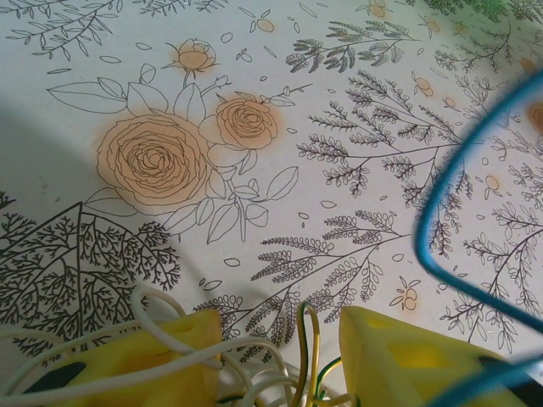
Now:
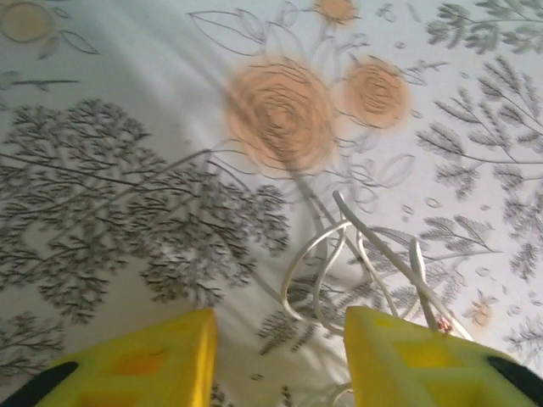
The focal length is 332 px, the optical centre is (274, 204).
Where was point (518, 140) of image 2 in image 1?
[398, 133]
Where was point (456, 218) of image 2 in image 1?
[356, 213]
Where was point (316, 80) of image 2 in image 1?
[184, 121]
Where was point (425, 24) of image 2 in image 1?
[283, 58]
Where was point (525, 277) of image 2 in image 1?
[443, 253]
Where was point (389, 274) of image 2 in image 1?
[297, 280]
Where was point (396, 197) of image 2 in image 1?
[288, 206]
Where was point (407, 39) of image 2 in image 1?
[268, 72]
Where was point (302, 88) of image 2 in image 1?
[171, 130]
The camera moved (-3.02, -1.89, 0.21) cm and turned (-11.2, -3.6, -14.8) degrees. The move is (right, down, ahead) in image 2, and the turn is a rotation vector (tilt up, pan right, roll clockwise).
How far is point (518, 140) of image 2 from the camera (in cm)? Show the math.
Match in image 1: (398, 133)
Lens distortion: small
With the camera's turn undone = (398, 133) rotated by (11.2, 3.6, 14.8) degrees = (454, 100)
Parallax in x = 454 - 518 = -64 px
Pixels from centre = 454 - 274 = 180 px
Depth = (focal length * move right - pixels from centre * move ahead) / parallax = (332 * (-3.02) - 180 * 0.21) / (-64) = (-1002.64 - 37.8) / (-64) = -1040.44 / (-64) = 16.3 cm
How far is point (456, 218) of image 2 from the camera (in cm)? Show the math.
Match in image 1: (356, 213)
Lens distortion: small
With the camera's turn undone = (356, 213) rotated by (11.2, 3.6, 14.8) degrees = (382, 172)
Parallax in x = 382 - 456 = -74 px
Pixels from centre = 382 - 274 = 108 px
Depth = (focal length * move right - pixels from centre * move ahead) / parallax = (332 * (-3.02) - 108 * 0.21) / (-74) = (-1002.64 - 22.68) / (-74) = -1025.32 / (-74) = 13.9 cm
